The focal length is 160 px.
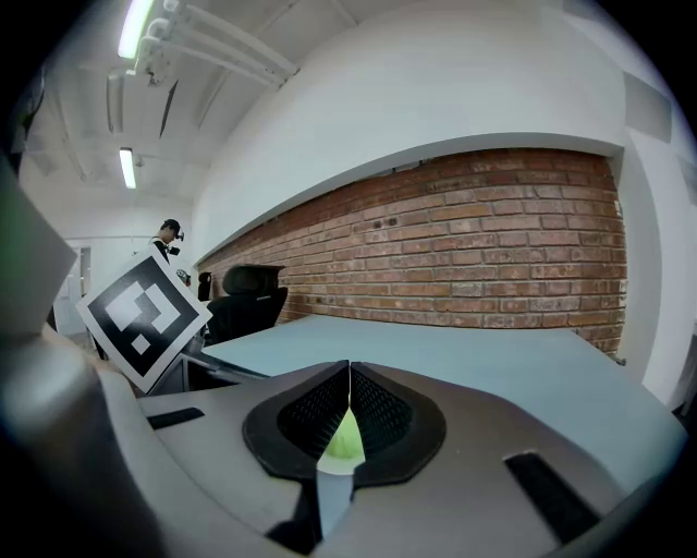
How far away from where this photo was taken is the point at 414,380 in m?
0.079

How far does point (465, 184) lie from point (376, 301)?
0.592 meters

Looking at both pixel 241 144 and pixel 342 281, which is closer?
pixel 342 281

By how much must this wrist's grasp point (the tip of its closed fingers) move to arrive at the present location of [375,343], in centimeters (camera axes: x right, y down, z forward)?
(8.7, 15.6, 39.9)

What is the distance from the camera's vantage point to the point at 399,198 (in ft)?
2.066

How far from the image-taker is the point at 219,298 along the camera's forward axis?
57.6 cm

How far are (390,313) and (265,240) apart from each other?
1.070 m

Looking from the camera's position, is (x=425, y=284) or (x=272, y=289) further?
(x=272, y=289)

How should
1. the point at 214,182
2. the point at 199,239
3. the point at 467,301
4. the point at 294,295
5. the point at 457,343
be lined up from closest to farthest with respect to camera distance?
the point at 457,343 < the point at 467,301 < the point at 294,295 < the point at 214,182 < the point at 199,239

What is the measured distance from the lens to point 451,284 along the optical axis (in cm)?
54.9

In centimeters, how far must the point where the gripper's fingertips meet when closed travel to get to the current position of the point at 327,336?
52.4

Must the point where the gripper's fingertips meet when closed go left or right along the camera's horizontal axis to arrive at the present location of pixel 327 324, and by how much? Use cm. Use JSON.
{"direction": "left", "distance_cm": 9.8}

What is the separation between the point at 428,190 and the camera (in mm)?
563

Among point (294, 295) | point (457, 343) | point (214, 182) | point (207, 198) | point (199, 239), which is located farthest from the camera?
point (199, 239)

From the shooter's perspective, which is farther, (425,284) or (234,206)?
(234,206)

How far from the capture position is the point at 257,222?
43.21 inches

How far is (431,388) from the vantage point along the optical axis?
0.070 m

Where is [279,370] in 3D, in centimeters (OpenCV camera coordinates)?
(-18.1, 23.2, 37.0)

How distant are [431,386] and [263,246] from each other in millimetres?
1383

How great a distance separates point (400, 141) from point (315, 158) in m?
0.417

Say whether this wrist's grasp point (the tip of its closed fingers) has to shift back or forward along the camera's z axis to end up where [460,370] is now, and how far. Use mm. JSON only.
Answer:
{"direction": "forward", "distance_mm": 202}

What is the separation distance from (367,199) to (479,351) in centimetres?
71.2

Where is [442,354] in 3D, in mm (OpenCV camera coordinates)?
(249, 204, 387)

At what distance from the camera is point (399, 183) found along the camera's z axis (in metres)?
0.622

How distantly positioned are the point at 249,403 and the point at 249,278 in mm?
732

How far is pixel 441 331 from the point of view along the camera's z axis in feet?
1.748

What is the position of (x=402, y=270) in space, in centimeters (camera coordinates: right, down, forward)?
(21.1, -3.3, 64.8)
